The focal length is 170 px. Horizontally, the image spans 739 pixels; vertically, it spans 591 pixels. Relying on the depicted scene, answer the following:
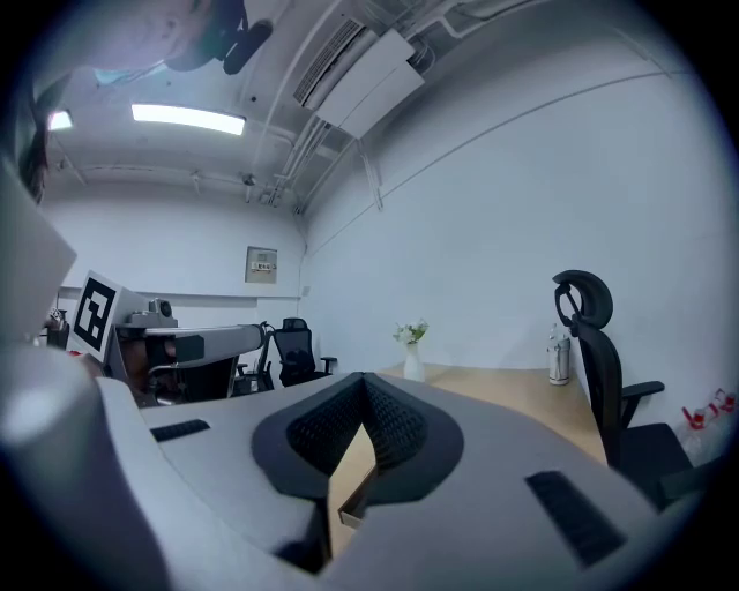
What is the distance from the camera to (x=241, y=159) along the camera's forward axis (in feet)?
5.877

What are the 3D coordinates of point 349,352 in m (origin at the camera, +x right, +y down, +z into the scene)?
(-0.174, 0.670, 1.794)

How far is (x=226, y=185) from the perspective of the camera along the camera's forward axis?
6.537ft

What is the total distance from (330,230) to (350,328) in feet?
4.287

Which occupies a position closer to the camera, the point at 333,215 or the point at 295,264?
the point at 333,215

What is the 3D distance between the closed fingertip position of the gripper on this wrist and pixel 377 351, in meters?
1.453

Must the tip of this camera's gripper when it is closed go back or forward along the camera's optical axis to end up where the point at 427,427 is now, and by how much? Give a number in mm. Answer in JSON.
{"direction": "back", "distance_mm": 52}

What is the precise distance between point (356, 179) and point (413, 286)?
145.7cm

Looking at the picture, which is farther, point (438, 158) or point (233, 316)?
point (233, 316)

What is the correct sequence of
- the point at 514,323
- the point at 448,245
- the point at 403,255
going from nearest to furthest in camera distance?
the point at 514,323, the point at 448,245, the point at 403,255

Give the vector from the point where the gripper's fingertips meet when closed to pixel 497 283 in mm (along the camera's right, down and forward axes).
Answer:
(697, -88, 679)

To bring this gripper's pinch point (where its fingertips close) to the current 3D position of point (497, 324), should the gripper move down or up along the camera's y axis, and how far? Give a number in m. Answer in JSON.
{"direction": "down", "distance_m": 0.130}

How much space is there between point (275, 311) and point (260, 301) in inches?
10.58

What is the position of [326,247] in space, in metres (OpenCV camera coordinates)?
(-0.538, -0.583, 2.311)

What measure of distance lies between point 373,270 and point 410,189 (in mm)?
749

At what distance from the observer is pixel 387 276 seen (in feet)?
4.659

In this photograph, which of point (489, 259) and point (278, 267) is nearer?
point (489, 259)

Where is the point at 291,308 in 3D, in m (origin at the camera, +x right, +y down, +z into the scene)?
(-1.193, 0.302, 2.672)

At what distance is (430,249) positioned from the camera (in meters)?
1.116

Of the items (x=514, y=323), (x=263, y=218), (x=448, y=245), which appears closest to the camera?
(x=514, y=323)

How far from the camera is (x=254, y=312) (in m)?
2.351

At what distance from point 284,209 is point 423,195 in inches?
100.43

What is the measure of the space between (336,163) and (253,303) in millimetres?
2319

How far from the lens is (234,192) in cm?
217.6

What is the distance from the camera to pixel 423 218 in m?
1.158

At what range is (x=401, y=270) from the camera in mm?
1304

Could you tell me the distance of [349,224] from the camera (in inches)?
74.27
